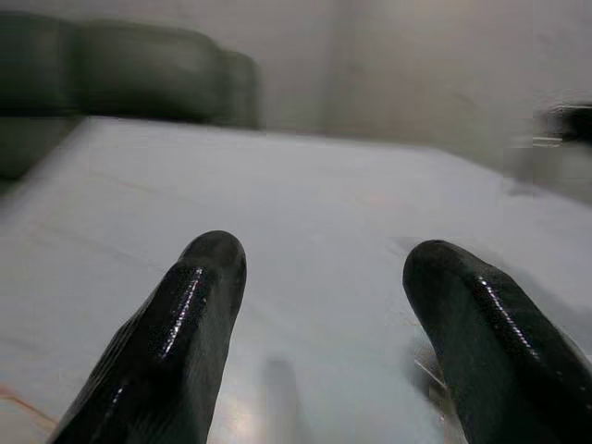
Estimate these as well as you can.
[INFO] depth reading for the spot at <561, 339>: 0.062 meters
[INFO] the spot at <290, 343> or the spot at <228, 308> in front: the spot at <228, 308>
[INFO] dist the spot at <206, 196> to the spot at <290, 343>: 0.248 meters
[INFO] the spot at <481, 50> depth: 0.938 meters
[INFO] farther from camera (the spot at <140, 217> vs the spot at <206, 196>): the spot at <206, 196>
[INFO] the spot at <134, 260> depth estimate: 0.282 meters
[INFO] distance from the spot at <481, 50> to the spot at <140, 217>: 0.941 meters
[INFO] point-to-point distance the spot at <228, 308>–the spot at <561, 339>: 0.063 meters
